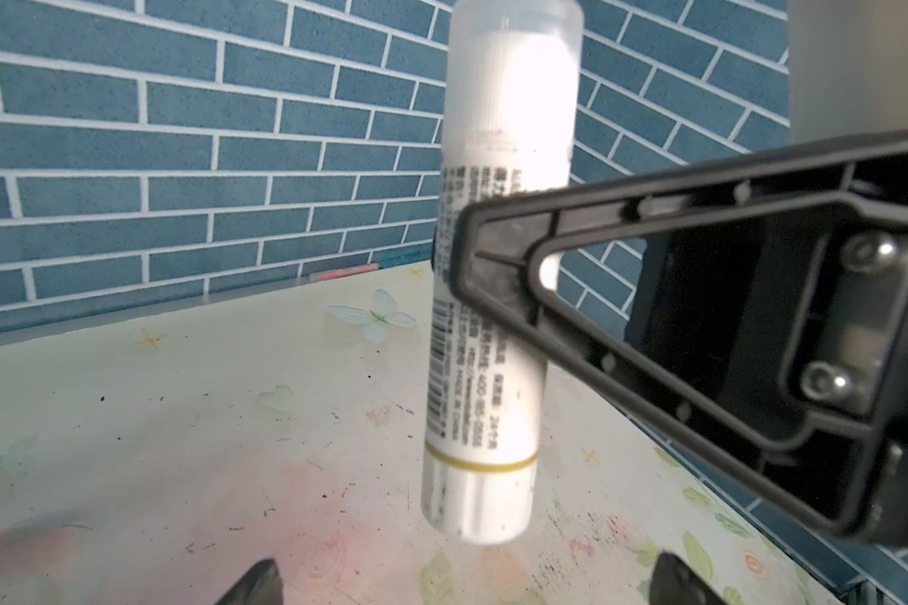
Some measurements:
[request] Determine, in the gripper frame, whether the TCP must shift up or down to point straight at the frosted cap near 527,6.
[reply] up
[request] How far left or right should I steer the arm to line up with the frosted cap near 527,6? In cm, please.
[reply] 1.3 cm right
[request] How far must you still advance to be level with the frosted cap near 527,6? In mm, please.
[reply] roughly 36 mm
